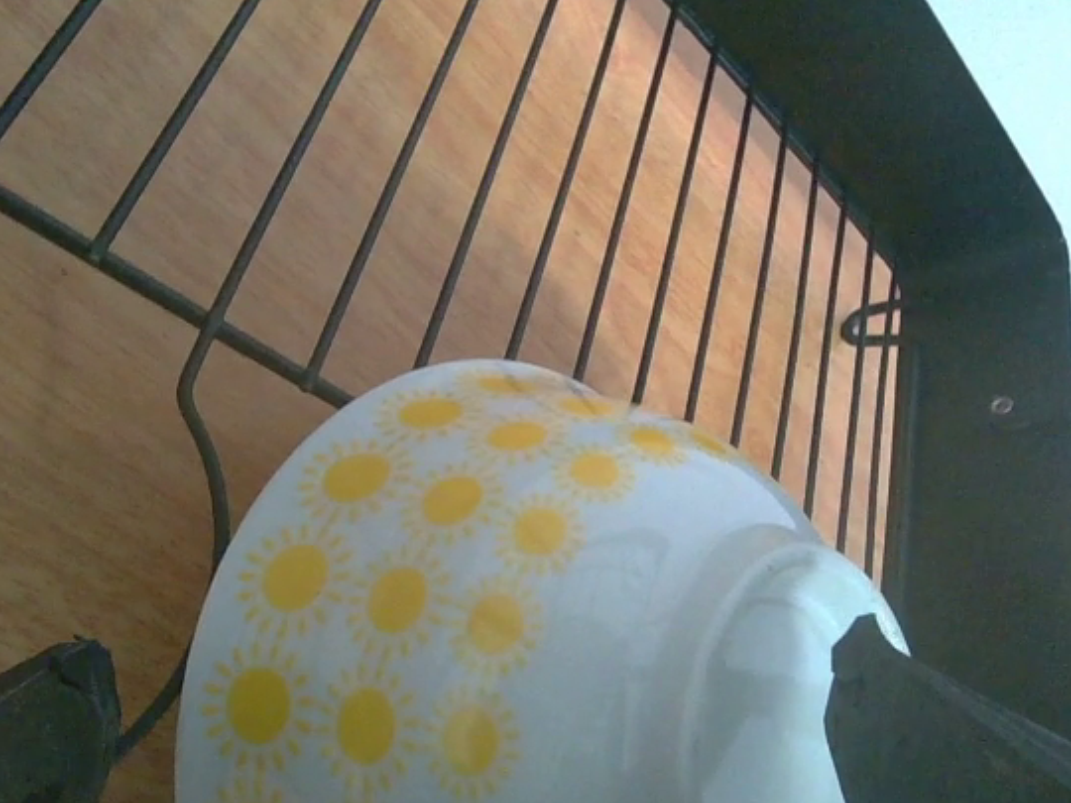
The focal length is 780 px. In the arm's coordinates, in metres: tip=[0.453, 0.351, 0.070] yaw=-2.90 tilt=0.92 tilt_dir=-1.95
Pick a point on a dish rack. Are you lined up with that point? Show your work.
Dish rack: pixel (949, 342)
Going straight down, the gripper lands at: (471, 689)
Offset right in the image: about 0.220 m
Offset up in the image: about 0.097 m
Image right, in the arm's axes = (cos(yaw), sin(yaw)) = (cos(-2.90), sin(-2.90)) = (-0.971, -0.239)
Image up, in the arm's axes = (-sin(yaw), cos(yaw)) = (0.239, -0.971)
Move = offset right * image right + offset up * image up = 0.220 * (-0.971, -0.239) + 0.097 * (0.239, -0.971) = (-0.190, -0.147) m
Target = tip + move = (0.453, 0.351) + (-0.190, -0.147) = (0.263, 0.204) m
Length of the move = sqrt((-0.190)^2 + (-0.147)^2) = 0.240 m
Lined up (within 0.02 m)? 0.240 >= 0.02, so no
